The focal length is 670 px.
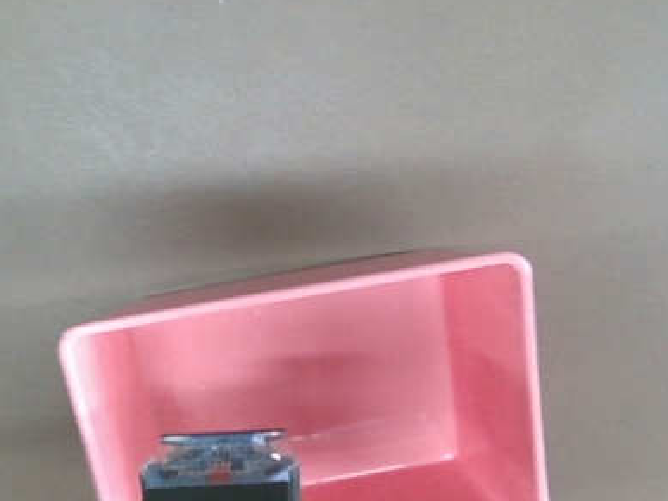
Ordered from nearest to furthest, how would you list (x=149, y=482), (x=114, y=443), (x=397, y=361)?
(x=149, y=482), (x=114, y=443), (x=397, y=361)

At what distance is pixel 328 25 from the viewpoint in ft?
0.866

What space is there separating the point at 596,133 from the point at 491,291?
9.2 cm

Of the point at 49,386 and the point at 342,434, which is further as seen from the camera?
the point at 342,434

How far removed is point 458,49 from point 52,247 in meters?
0.177

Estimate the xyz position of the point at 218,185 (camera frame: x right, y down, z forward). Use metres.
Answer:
(-0.046, -0.025, 0.264)

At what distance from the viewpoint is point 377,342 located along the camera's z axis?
0.281 metres

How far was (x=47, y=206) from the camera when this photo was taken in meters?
0.255

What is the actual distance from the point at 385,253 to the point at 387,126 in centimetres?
5.0

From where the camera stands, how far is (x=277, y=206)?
269mm

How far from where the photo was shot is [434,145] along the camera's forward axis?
0.905ft

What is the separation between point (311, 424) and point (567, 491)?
122 mm

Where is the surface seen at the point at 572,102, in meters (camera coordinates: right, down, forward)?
(0.094, -0.058, 0.283)

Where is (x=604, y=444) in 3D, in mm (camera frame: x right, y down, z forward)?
(120, 87, 304)

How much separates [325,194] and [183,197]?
0.056 meters

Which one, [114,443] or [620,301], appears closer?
[114,443]

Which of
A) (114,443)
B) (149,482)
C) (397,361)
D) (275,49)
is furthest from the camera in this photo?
(397,361)

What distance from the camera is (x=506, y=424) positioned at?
9.74 inches

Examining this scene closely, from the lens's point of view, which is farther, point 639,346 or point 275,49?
point 639,346

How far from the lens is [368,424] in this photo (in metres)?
0.285

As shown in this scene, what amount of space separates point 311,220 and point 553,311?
111 mm

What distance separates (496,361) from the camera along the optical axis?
0.246m

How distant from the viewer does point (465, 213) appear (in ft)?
0.922
